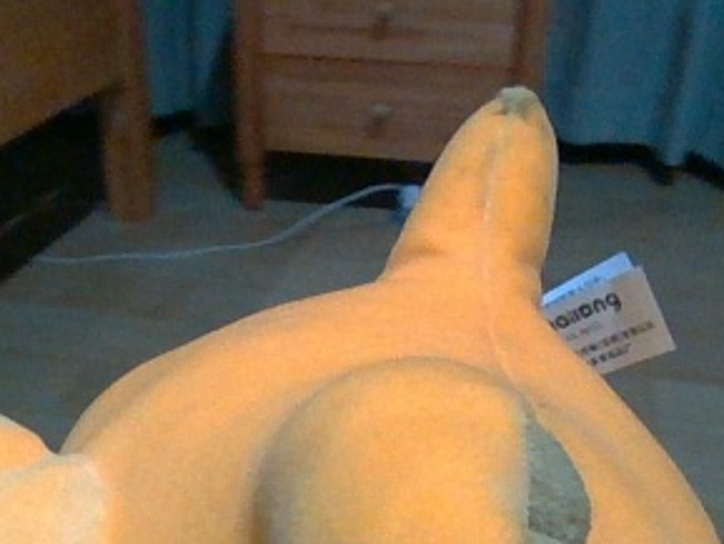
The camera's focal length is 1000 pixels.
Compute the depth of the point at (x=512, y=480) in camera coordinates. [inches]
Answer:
That's 3 inches.
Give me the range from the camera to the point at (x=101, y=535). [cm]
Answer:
The camera is 13 centimetres from the point at (x=101, y=535).
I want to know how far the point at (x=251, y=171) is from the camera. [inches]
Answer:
About 65 inches.
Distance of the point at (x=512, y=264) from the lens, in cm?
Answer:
Looks like 20 centimetres.
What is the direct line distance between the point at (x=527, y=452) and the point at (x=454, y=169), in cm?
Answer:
Roughly 16 centimetres.
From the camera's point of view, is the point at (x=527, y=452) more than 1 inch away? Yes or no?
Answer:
Yes
